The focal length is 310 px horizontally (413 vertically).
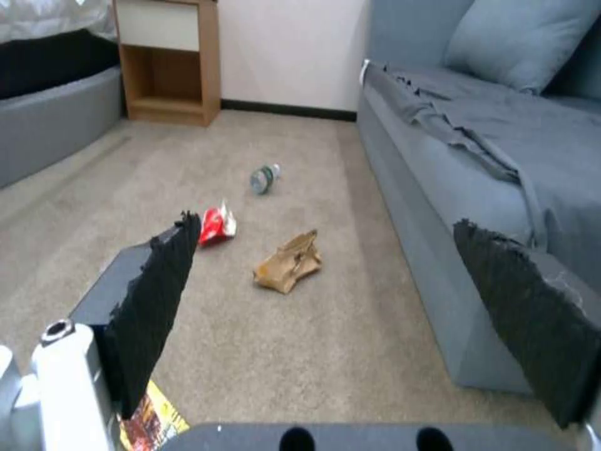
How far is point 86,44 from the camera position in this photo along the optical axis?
1.260 m

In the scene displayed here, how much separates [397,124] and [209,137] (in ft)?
3.050

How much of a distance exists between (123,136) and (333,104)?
112.3cm

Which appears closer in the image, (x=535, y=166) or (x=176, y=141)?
(x=535, y=166)

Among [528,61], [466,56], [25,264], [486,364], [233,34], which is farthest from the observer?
[233,34]

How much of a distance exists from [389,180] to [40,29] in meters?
1.242

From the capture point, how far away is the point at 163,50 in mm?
1705

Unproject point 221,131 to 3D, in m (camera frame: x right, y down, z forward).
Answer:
(-0.402, -0.360, 1.540)

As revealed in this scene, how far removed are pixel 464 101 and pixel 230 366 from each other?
2.459 feet

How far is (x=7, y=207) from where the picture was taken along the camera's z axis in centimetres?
87.6

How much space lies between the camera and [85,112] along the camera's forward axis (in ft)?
3.964

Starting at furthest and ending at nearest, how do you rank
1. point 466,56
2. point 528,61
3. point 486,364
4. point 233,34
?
point 233,34
point 466,56
point 528,61
point 486,364

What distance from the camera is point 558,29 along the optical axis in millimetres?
963

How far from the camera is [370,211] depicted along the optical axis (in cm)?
105.2

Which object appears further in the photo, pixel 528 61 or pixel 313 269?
pixel 528 61

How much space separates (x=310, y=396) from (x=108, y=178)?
0.942m

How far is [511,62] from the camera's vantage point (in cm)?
105.0

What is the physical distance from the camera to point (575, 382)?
71mm

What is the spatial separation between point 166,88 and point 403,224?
5.060 feet

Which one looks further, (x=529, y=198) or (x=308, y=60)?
(x=308, y=60)

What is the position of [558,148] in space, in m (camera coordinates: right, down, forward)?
(0.465, -0.107, 0.547)

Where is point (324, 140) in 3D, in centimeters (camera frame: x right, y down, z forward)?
(12.2, -33.3, 157.3)

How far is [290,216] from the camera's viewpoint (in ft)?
3.235
